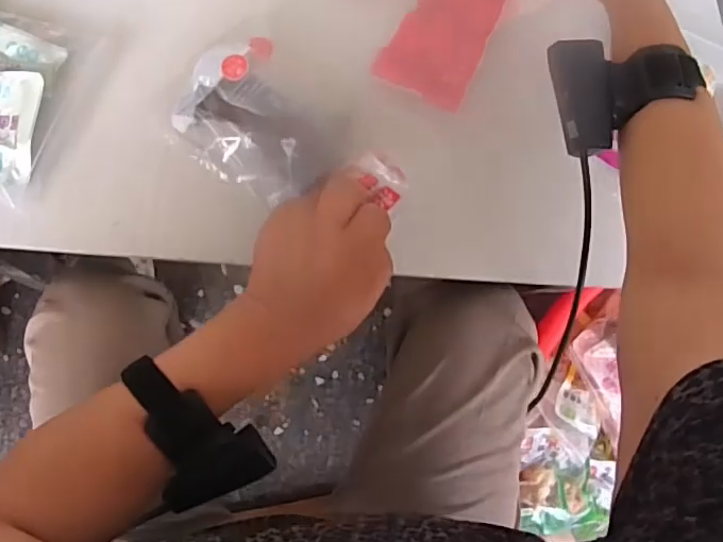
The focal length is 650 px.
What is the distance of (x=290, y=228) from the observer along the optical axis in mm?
374

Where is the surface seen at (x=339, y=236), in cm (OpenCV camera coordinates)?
(-1.2, -1.9, 36.3)

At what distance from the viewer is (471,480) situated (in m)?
0.463

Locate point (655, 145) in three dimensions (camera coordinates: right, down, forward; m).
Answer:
(0.174, -0.072, 0.351)

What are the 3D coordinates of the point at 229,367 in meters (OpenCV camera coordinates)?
(-0.073, 0.054, 0.356)

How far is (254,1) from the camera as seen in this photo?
0.462m

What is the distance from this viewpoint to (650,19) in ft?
1.175

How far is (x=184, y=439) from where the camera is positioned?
0.357 meters

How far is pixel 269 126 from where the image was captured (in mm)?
419

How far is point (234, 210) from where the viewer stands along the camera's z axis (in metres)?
0.428

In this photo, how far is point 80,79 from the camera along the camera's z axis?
0.417 m

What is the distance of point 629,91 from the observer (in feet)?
1.200

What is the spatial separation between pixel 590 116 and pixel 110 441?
1.089 feet
